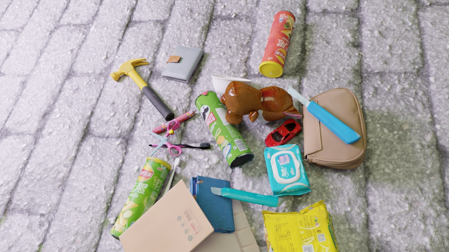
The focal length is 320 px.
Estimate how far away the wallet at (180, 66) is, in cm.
105.6
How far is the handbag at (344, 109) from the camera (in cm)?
80.5
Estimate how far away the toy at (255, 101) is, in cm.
85.8
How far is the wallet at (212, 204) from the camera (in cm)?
76.3
